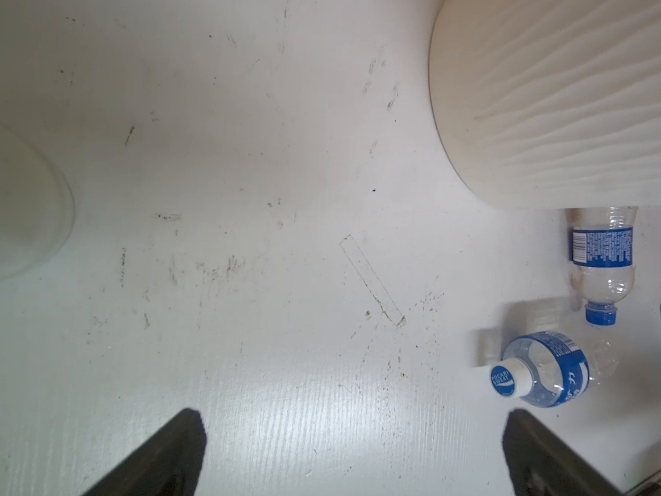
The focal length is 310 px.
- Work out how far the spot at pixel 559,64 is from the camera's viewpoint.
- About 6.8 in from the camera.
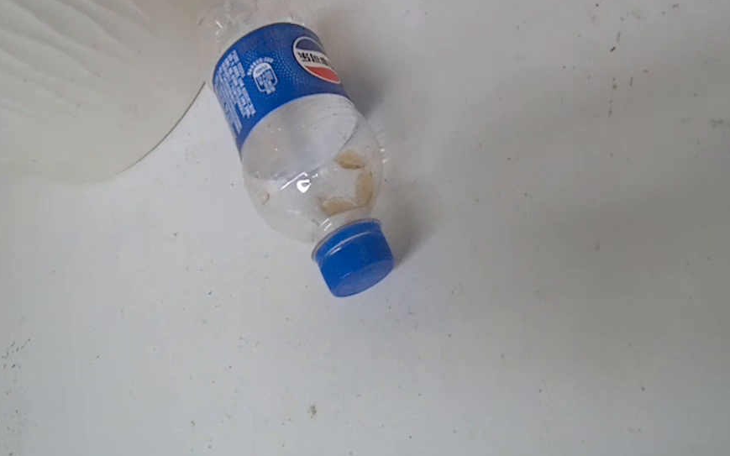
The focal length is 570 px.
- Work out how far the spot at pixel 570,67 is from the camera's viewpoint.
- About 9.4 in from the camera.
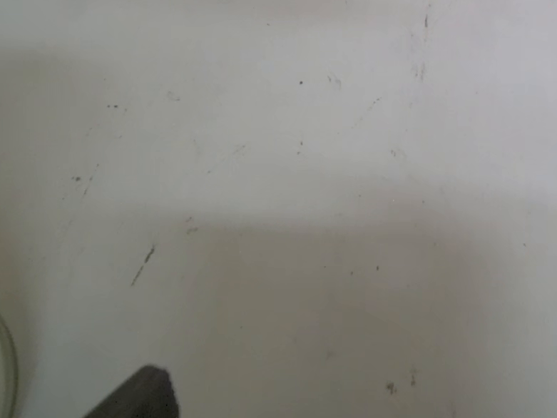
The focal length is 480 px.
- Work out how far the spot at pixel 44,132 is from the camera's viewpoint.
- About 7.3 in from the camera.
